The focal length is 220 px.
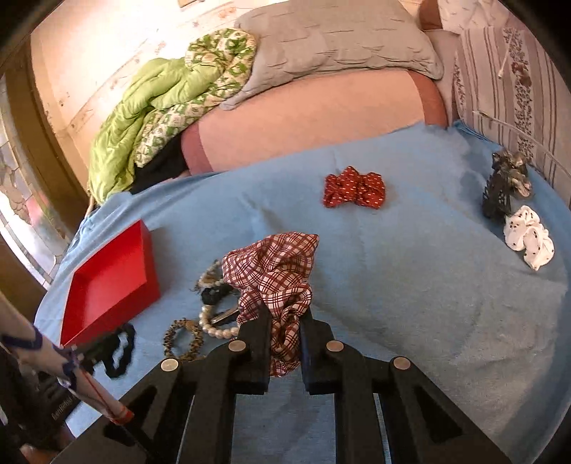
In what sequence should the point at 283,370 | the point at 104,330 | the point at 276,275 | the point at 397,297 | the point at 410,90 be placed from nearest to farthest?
1. the point at 283,370
2. the point at 276,275
3. the point at 397,297
4. the point at 104,330
5. the point at 410,90

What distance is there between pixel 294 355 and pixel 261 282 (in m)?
0.046

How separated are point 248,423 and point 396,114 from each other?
2.253 feet

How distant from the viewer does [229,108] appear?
0.503 m

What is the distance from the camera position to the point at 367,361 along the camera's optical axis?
68mm

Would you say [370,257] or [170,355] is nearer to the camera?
[170,355]

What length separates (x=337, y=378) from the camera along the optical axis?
0.205 ft

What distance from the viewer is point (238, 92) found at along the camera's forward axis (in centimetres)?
49.1

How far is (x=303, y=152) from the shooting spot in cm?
50.0

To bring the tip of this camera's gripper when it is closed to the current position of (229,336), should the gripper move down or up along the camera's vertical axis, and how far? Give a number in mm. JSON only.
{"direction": "down", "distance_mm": 56}

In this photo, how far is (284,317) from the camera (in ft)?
0.359

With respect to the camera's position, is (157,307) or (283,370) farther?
(157,307)

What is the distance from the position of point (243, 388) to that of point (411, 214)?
0.286 metres

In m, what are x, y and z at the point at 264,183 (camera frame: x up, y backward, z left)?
(0.128, -0.432, 0.034)

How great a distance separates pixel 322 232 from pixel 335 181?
8.8 cm

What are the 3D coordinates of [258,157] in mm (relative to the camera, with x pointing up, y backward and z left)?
(244, -567, 63)

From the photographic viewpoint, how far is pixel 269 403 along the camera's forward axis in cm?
15.0

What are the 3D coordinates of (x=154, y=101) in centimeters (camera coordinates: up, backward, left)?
(47.0, -50.7, 41.3)

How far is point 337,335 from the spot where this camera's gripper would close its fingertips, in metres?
0.083

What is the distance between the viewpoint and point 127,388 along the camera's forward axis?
0.179 m

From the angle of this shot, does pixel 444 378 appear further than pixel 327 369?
Yes

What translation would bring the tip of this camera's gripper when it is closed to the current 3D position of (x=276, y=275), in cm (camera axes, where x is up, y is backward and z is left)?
(1.9, 0.1, 0.4)

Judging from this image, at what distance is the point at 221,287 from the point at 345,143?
0.449 meters

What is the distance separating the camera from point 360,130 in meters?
0.497

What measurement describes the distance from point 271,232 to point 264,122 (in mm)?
364

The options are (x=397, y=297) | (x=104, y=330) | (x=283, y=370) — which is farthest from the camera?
(x=104, y=330)

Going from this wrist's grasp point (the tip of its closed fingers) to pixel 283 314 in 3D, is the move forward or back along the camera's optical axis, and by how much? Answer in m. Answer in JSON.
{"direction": "back", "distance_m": 0.019}
